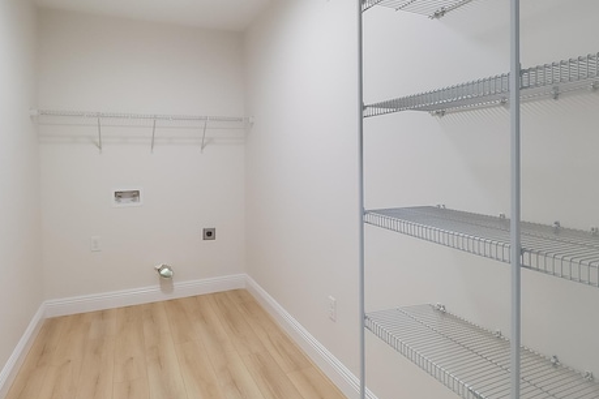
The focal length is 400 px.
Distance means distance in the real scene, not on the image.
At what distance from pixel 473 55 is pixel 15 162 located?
2647mm

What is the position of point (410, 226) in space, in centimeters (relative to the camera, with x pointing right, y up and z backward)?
(35, -8, -126)

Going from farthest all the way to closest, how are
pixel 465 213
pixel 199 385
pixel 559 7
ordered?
pixel 199 385 → pixel 465 213 → pixel 559 7

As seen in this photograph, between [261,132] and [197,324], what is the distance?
5.21 feet

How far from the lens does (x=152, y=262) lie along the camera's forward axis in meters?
3.60

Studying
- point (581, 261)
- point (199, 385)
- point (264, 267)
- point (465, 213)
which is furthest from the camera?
point (264, 267)

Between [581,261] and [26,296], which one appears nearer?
[581,261]

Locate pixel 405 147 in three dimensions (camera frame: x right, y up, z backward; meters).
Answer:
(0.44, 0.22, -1.64)

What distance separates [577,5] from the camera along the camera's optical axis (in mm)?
970

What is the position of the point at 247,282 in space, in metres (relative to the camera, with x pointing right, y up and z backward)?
(-0.49, -0.78, -3.87)

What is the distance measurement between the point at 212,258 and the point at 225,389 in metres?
1.67

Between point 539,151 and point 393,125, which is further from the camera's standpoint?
point 393,125

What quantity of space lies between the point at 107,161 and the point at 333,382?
2.49 metres

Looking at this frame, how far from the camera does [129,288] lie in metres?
3.55

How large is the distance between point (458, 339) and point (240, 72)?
3091mm

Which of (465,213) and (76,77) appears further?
(76,77)

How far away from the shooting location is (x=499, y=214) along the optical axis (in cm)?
124

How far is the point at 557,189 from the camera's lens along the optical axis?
1066mm

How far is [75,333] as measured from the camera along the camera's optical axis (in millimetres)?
3005

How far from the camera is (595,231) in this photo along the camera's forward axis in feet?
3.25

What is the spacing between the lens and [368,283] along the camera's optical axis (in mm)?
1925

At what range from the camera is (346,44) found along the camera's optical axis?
2.01m

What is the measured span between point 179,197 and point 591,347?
320 cm
